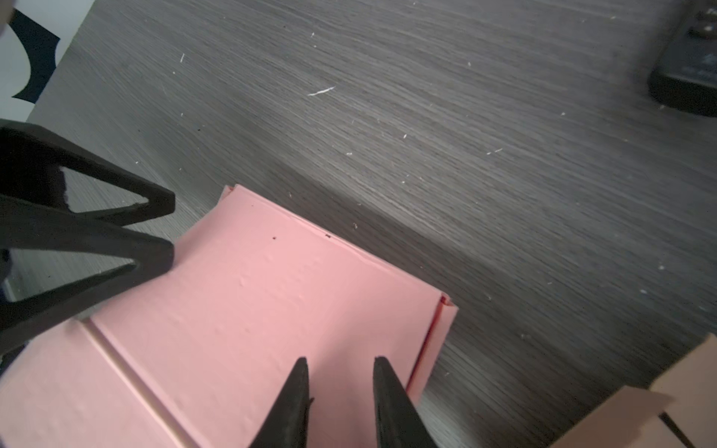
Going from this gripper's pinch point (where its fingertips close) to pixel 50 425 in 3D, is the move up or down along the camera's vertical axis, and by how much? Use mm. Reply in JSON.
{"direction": "down", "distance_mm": 27}

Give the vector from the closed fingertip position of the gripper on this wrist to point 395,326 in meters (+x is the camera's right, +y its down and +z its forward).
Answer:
(0.024, -0.009, 0.016)

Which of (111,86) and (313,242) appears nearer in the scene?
(313,242)

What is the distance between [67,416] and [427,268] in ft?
0.610

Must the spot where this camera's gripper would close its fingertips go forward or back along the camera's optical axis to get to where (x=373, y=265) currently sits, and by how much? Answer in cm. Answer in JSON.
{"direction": "forward", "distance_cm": 3.3}

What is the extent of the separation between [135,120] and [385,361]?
0.361 metres

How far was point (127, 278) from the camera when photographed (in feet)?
0.400

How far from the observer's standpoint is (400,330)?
0.357 feet

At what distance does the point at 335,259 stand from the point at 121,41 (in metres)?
0.421

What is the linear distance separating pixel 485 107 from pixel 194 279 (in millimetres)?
203

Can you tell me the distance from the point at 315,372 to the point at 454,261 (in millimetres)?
105

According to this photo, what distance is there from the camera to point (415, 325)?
0.110 metres

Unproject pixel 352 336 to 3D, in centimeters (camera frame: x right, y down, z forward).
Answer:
(0.4, 4.5, 10.8)

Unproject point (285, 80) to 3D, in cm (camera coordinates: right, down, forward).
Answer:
(-5.1, -12.4, 22.7)

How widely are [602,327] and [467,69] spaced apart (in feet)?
0.545

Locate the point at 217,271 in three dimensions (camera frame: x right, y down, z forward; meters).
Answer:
(-0.065, 0.022, 0.131)

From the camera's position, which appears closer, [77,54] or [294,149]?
[294,149]

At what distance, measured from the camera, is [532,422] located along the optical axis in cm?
13.3

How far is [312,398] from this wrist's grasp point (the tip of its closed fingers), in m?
0.016

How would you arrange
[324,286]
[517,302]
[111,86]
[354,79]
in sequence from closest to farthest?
[324,286] < [517,302] < [354,79] < [111,86]

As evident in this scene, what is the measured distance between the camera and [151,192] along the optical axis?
17.1 centimetres

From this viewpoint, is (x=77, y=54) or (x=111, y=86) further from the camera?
(x=77, y=54)

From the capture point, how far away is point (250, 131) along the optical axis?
0.755 feet

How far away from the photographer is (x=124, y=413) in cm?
10.0

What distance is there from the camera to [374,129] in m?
0.191

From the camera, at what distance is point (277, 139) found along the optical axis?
0.218m

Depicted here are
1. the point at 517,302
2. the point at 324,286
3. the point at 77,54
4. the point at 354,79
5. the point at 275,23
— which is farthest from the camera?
the point at 77,54
